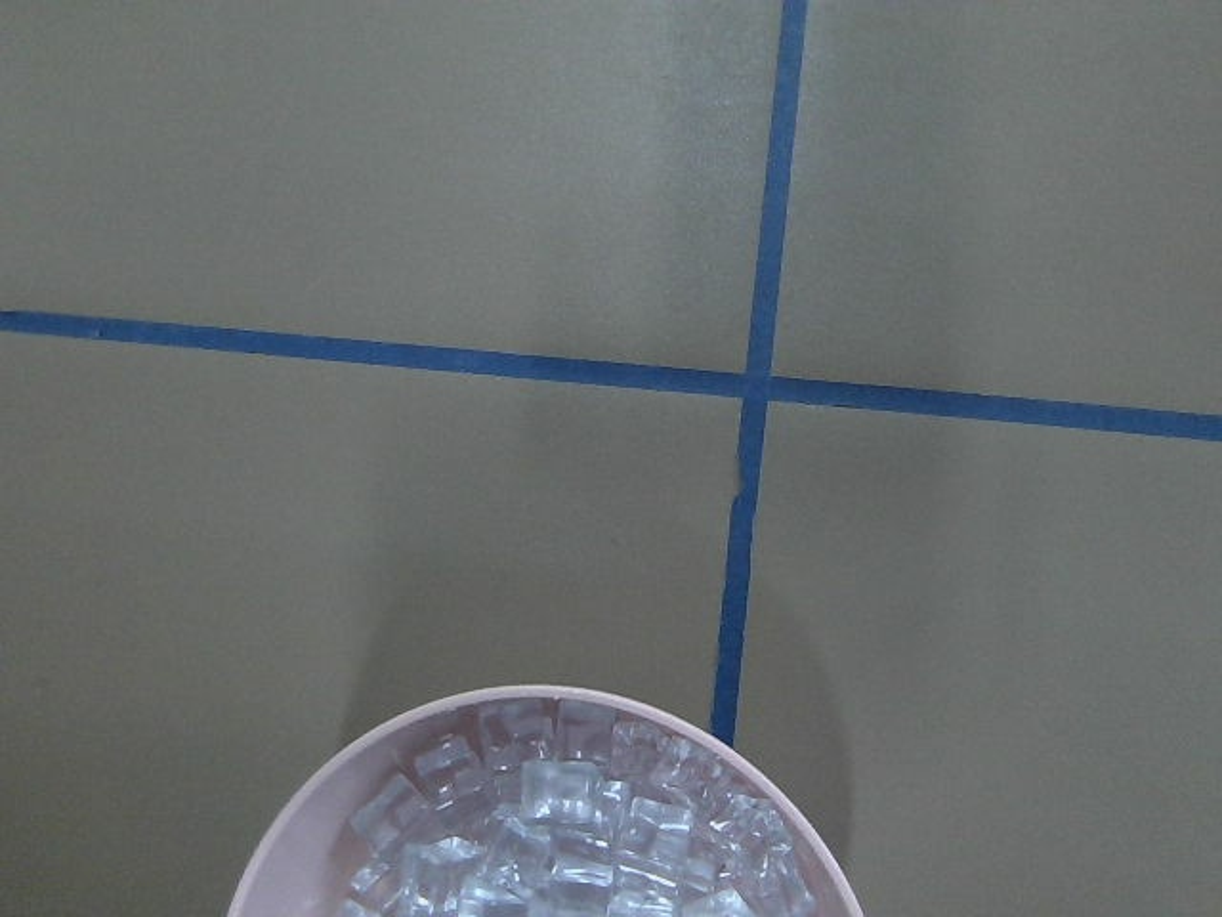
Operator: Is the ice located at (558,788) less than 0.46 in in width?
Robot: no
Operator: Would the pink bowl located at (302,860) need to be nudged right or left to be horizontally centred in the image?
Robot: right
Operator: Going by the image alone, is the ice located at (558,788) on the right or the left of the pink bowl located at (302,860)?
Robot: right
